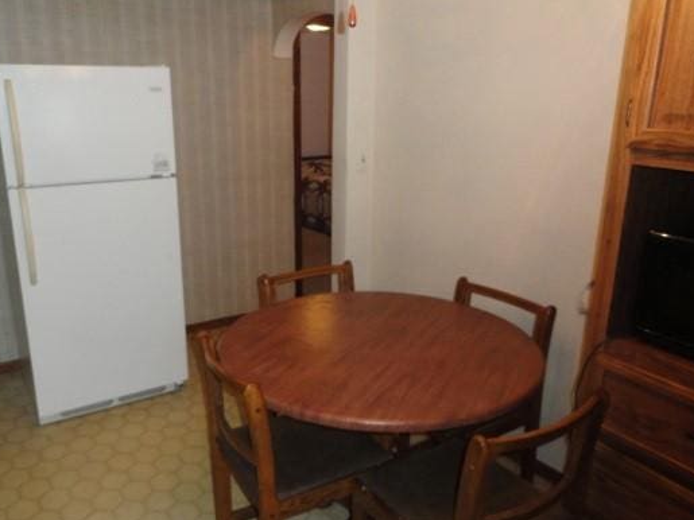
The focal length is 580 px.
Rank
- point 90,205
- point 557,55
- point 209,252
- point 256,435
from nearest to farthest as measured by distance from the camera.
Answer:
point 256,435 → point 557,55 → point 90,205 → point 209,252

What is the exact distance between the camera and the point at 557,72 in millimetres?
2199

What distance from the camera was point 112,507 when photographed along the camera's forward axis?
89.5 inches

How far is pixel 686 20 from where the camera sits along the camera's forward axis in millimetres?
1400

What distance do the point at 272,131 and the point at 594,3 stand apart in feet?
7.62

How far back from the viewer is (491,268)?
2.61 metres

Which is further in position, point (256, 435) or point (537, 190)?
point (537, 190)

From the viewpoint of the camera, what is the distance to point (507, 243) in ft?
8.23

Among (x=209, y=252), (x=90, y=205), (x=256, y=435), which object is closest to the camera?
(x=256, y=435)

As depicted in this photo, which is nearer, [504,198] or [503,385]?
[503,385]

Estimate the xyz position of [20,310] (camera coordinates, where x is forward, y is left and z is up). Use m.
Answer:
(2.81, 1.61, -0.25)

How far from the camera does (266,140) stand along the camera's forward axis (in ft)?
12.8

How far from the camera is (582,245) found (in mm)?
2216

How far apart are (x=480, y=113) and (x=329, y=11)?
1402mm

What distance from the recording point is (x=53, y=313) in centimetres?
268

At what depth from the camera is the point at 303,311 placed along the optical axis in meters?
2.20

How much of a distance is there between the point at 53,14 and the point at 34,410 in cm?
210

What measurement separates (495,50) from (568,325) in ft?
3.79

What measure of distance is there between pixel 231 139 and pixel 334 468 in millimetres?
2559

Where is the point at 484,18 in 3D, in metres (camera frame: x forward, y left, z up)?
(2.45, -0.57, 1.01)

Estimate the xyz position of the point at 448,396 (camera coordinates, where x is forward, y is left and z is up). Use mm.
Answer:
(1596, -274, -372)

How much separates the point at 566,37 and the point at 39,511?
8.84ft

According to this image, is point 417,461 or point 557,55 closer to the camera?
point 417,461
